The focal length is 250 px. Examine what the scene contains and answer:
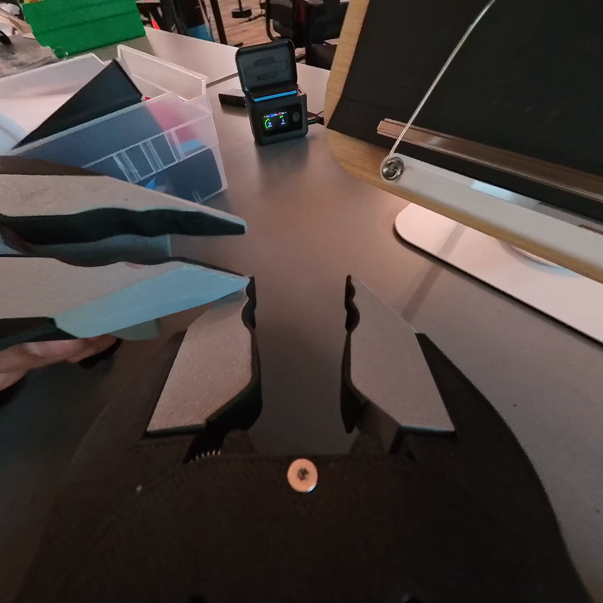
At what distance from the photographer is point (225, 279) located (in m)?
0.10

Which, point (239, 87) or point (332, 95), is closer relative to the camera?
point (332, 95)

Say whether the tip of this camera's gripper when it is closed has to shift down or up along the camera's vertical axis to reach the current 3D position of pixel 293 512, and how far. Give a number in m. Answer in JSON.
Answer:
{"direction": "down", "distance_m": 0.051}

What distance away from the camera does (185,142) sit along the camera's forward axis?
0.784 feet

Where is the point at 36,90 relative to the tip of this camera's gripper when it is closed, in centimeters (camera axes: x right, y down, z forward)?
(-29.3, -22.0, 12.8)

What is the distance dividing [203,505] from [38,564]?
27 millimetres

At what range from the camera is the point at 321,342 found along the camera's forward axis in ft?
0.61

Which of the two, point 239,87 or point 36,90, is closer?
point 36,90

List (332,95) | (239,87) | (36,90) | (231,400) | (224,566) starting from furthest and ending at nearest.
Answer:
(239,87) > (36,90) > (332,95) > (231,400) > (224,566)

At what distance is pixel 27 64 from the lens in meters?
0.71

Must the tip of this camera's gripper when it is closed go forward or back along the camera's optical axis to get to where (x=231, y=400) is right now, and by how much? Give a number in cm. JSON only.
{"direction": "back", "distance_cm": 8.5}

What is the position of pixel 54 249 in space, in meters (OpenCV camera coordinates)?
(-0.111, -0.023, 0.114)

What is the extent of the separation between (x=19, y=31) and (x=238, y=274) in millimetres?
1698

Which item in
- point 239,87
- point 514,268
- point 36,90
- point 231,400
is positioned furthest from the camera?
point 239,87

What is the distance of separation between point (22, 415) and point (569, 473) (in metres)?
0.34

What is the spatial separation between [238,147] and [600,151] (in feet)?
1.21

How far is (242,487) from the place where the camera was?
48mm

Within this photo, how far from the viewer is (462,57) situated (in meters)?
0.12

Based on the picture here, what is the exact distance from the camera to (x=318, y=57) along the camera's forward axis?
1.38 metres

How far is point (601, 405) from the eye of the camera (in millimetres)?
149

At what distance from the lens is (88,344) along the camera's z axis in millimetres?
147

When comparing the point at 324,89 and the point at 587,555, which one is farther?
the point at 324,89

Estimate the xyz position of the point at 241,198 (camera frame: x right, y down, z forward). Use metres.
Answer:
(-0.069, -0.119, 0.292)

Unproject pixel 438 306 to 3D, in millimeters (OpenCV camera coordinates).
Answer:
(105, 4, 194)

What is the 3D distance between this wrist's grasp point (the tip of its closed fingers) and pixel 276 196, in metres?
0.17

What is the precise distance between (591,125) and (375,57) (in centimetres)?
11.0

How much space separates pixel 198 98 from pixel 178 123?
28 millimetres
